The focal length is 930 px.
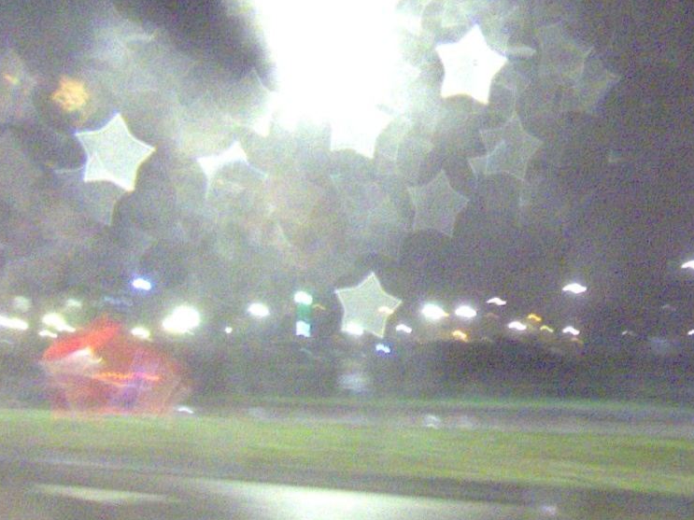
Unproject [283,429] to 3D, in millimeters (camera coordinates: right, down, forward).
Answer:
(-1015, 2694, 15176)

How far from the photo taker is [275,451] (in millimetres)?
11388

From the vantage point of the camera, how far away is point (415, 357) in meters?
69.4

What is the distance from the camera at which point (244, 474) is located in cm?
997

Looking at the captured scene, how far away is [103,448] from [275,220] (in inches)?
788

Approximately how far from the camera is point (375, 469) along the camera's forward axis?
367 inches

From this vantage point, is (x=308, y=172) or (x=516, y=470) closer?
(x=516, y=470)

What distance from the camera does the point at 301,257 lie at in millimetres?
29561

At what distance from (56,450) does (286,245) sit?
19.3 m

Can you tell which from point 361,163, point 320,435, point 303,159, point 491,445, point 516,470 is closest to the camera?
point 516,470

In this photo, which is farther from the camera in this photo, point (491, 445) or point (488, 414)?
point (488, 414)

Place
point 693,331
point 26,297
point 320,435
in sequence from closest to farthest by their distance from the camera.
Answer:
point 320,435, point 26,297, point 693,331

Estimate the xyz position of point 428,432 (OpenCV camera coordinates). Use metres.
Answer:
(1.24, 2.52, 13.79)

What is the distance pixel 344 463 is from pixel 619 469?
9.52 feet

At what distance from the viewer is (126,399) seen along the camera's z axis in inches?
1124

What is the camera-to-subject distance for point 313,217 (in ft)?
102

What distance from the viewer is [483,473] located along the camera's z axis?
8.91m

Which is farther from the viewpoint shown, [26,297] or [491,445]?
[26,297]

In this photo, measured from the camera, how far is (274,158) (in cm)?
3106

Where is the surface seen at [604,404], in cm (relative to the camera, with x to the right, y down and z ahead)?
(749, 407, 2630)

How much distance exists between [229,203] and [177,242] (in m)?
2.66

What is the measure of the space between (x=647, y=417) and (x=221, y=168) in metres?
15.3

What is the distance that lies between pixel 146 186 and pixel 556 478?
79.3 ft
